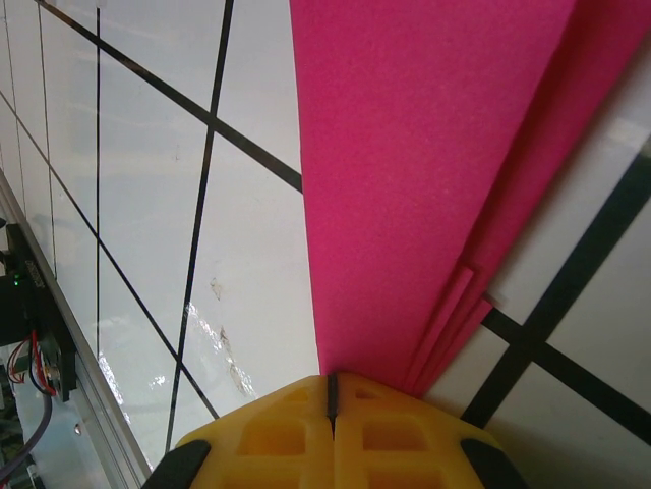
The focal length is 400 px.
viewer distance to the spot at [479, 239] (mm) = 64
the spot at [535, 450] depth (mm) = 65
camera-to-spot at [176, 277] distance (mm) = 154
